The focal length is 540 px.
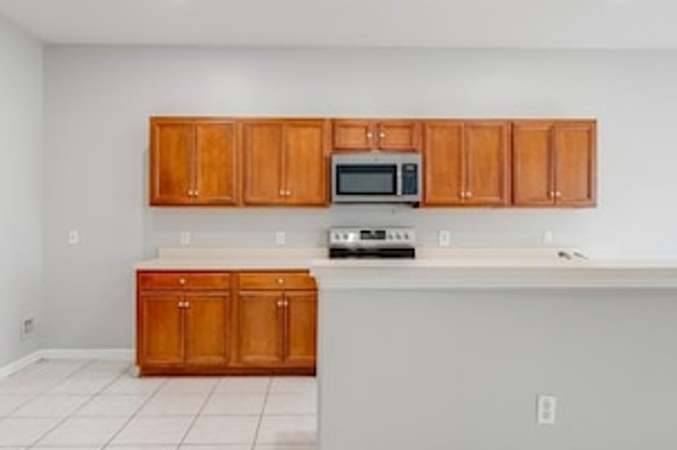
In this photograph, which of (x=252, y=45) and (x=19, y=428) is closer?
(x=19, y=428)

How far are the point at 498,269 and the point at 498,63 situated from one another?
338cm

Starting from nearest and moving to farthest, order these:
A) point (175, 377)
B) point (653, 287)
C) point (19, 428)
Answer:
1. point (653, 287)
2. point (19, 428)
3. point (175, 377)

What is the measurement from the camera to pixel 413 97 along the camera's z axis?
503 centimetres

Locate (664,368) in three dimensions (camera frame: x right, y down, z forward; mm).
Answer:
(1389, 614, 2382)

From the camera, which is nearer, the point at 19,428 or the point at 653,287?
the point at 653,287

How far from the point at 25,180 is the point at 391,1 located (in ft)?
11.0

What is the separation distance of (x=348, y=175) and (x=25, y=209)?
2.78 metres

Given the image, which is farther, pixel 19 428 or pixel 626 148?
pixel 626 148

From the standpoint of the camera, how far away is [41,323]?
15.7 feet

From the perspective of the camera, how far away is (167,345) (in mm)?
4361

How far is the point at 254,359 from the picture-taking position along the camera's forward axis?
14.5 feet

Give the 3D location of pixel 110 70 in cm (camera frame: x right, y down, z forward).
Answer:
(-207, -140, 486)

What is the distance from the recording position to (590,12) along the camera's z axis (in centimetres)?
417

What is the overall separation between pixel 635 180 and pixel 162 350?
177 inches

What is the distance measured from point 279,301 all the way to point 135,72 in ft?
8.06

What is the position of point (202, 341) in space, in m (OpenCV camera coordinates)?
(-1.12, 0.95, 4.39)

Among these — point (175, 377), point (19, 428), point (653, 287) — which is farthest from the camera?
point (175, 377)

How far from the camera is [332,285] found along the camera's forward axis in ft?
7.48

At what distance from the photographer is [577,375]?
2365mm

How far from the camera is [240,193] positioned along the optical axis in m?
4.71

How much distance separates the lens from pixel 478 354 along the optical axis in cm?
234

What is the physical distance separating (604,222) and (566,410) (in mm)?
3270
